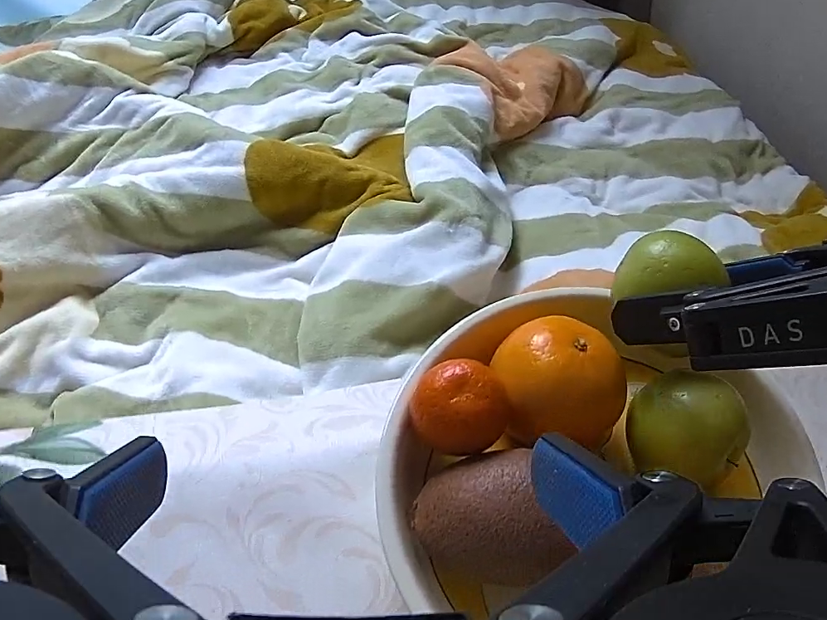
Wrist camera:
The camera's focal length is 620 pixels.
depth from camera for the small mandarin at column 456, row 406 Around 22.0 centimetres.
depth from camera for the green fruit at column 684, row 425 Around 21.0 centimetres.
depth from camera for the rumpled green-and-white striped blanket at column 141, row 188 Around 60.0 centimetres.
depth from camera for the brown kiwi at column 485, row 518 Around 19.7 centimetres.
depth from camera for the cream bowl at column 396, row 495 Around 21.1 centimetres.
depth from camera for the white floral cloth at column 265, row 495 Around 24.4 centimetres.
